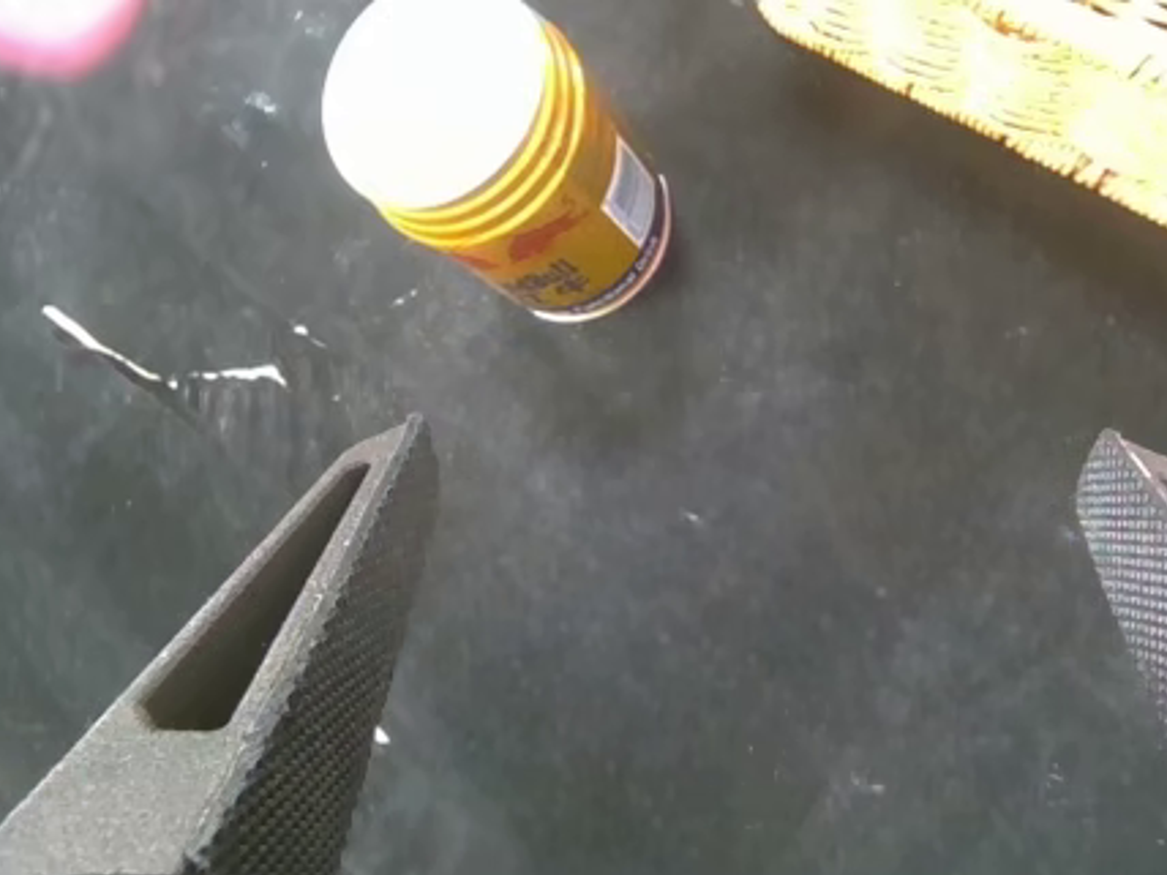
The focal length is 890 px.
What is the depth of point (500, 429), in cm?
29.6
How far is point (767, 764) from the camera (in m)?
0.262
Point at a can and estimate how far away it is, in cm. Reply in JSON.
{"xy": [494, 162], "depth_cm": 20.3}
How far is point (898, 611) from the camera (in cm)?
25.4
